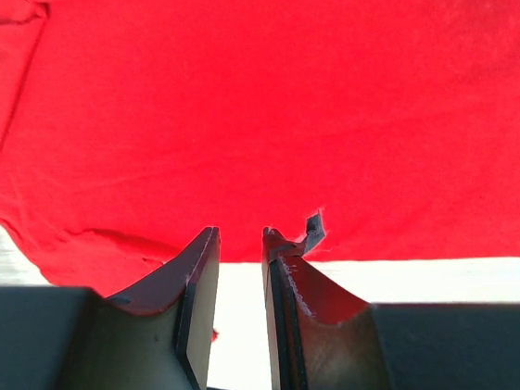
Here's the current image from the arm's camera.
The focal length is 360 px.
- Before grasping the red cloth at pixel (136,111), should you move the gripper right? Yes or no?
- No
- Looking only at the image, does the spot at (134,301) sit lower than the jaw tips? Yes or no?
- Yes.
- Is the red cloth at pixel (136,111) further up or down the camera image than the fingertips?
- In the camera image, the red cloth at pixel (136,111) appears further up.
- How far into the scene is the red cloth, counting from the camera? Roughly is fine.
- The red cloth sits about 33 centimeters away.
